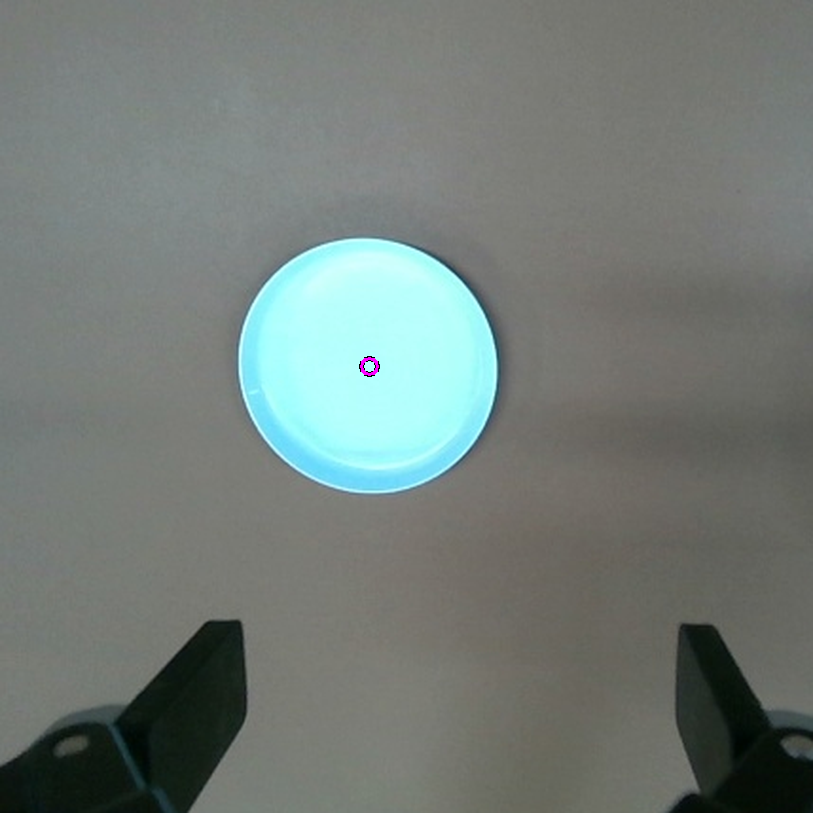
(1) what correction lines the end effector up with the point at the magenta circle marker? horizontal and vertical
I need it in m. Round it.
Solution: 0.09 m left and 0.04 m up
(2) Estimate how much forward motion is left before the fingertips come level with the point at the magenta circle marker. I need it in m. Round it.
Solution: around 0.38 m
